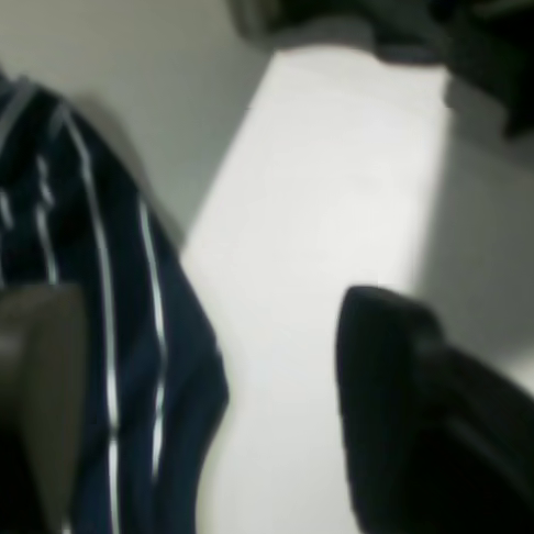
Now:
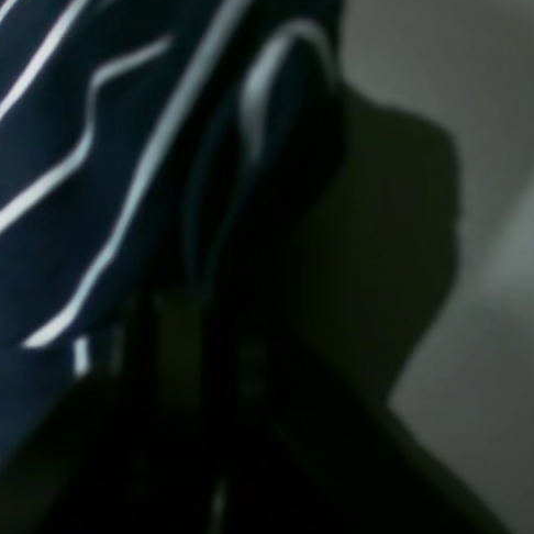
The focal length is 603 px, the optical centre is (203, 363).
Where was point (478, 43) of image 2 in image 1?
[109, 112]
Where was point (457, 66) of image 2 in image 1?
[102, 119]
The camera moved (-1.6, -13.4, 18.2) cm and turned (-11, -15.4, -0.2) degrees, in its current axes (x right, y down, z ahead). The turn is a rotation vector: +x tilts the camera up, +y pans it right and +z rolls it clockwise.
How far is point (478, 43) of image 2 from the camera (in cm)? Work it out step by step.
In image 1: (109, 112)
Lens distortion: small
Without the rotation = (109, 112) rotated by (11, 15.4, 0.2) degrees = (273, -36)
Parallax in x = 273 - 478 = -205 px
Pixels from centre = 273 - 203 = 70 px
Depth = (focal length * move right - pixels from centre * move ahead) / parallax = (603 * (-1.6) - 70 * 18.2) / (-205) = (-964.8 - 1274) / (-205) = -2238.8 / (-205) = 10.9 cm
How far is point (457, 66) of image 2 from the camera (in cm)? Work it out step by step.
In image 1: (102, 119)
Lens distortion: small
Without the rotation = (102, 119) rotated by (11, 15.4, 0.2) degrees = (265, -27)
Parallax in x = 265 - 457 = -192 px
Pixels from centre = 265 - 203 = 62 px
Depth = (focal length * move right - pixels from centre * move ahead) / parallax = (603 * (-1.6) - 62 * 18.2) / (-192) = (-964.8 - 1128.4) / (-192) = -2093.2 / (-192) = 10.9 cm
